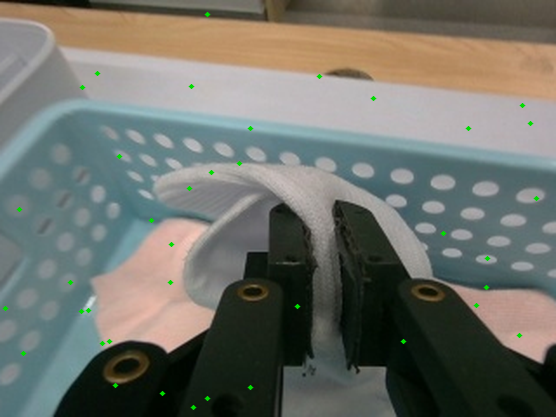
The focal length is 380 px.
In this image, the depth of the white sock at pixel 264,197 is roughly 12.3 centimetres.
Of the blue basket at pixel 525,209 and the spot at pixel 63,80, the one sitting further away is the spot at pixel 63,80.
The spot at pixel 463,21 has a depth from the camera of 130.2 centimetres.
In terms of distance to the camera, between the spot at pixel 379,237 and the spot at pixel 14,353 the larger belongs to the spot at pixel 14,353.
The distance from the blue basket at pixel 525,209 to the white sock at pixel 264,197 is 9.7 centimetres.
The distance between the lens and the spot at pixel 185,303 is 18.3 centimetres.
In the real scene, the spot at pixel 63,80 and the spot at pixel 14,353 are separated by 15.3 centimetres, point to point.
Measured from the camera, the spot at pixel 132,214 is 22.8 centimetres away.
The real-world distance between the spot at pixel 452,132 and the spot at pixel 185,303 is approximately 19.9 centimetres.
